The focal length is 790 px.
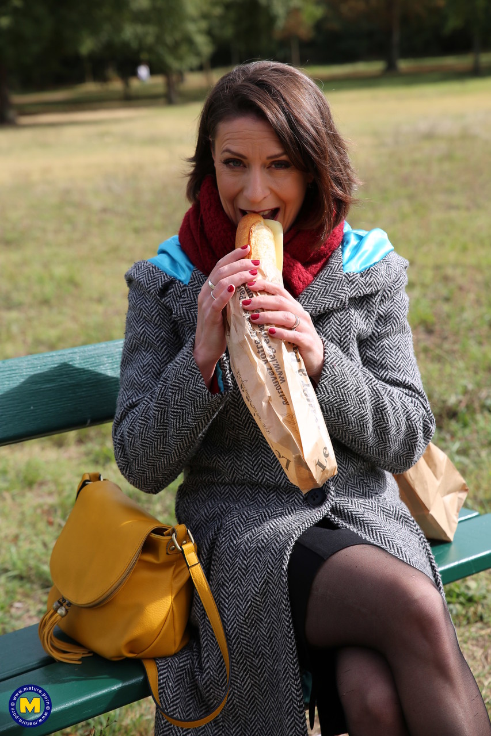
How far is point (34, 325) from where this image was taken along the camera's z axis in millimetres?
5934

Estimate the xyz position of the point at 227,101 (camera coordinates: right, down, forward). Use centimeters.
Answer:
(-5, -74, 221)

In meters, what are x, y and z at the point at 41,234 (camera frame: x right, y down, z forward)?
(-2.33, -1.53, 9.05)

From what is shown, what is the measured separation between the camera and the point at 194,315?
2.26 meters

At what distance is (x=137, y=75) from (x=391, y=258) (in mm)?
51762

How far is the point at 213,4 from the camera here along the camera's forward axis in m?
40.8

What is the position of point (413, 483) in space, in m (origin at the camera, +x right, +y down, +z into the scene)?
(0.52, 0.35, 2.44)

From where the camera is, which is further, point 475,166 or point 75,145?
point 75,145

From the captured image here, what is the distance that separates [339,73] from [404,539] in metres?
49.0

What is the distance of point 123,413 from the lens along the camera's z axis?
223cm

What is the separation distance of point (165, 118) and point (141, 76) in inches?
621

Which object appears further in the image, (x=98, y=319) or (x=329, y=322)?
(x=98, y=319)

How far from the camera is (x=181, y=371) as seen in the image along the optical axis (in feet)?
6.82

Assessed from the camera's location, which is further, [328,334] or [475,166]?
[475,166]

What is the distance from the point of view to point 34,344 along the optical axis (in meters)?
5.61

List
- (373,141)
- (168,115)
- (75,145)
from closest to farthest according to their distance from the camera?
(373,141) < (75,145) < (168,115)

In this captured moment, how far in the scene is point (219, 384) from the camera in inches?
84.5

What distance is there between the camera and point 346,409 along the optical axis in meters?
2.04

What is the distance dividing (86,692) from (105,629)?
16 cm

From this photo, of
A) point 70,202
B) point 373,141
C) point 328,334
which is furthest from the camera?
point 373,141

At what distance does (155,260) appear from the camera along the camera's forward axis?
2379 mm

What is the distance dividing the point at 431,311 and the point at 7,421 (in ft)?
12.5

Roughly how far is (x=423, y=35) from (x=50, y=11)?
33.5 metres
